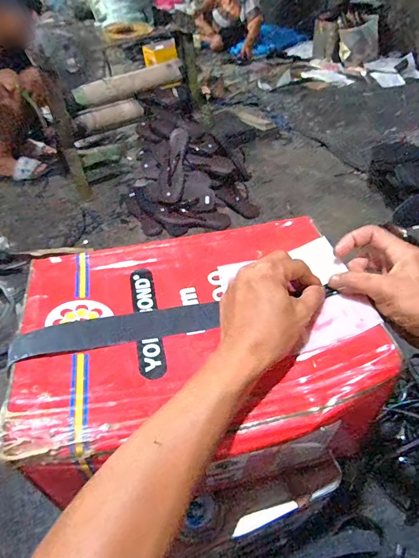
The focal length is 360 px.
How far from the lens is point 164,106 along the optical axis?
1437 mm

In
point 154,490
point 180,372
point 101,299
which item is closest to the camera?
point 154,490

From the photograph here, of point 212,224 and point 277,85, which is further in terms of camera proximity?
point 277,85

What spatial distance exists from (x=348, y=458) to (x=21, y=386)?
2.019ft

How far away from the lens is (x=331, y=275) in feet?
1.288

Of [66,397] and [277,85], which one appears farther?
[277,85]

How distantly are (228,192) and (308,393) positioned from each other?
3.513 ft

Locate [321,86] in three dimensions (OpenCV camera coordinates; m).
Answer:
(0.705, -1.213, 2.261)

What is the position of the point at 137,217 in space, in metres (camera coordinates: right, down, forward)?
(-0.269, -0.232, 1.355)

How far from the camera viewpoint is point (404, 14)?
2.116 m

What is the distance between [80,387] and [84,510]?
0.386ft

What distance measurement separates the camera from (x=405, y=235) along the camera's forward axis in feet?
3.602

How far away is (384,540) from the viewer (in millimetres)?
600

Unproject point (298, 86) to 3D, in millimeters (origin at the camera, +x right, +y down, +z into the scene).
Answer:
(489, -1058, 1974)

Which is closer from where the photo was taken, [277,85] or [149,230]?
[149,230]

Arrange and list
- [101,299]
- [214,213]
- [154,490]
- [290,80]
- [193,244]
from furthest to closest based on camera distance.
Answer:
1. [290,80]
2. [214,213]
3. [193,244]
4. [101,299]
5. [154,490]

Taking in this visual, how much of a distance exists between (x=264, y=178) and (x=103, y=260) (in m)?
1.193

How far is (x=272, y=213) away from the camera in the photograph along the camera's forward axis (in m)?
1.472

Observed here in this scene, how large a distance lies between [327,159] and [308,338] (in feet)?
4.212

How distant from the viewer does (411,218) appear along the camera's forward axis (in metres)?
1.192

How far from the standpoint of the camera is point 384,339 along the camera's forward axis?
331 mm

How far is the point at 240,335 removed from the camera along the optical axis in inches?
12.27

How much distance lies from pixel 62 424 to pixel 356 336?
0.883 feet
